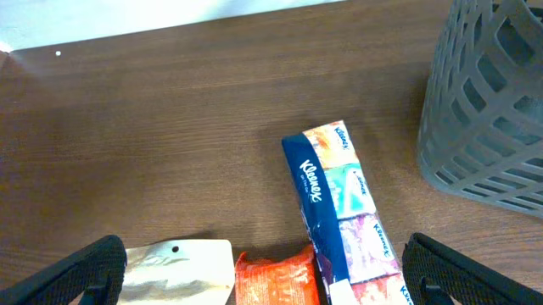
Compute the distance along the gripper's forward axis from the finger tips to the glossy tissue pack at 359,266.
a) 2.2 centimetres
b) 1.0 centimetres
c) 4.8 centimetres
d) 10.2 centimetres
d
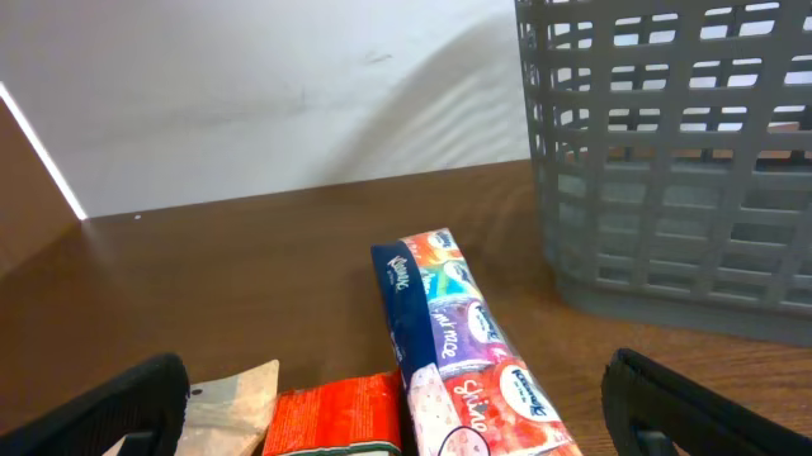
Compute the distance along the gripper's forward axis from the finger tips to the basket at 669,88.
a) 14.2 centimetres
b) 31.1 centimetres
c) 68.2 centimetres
a
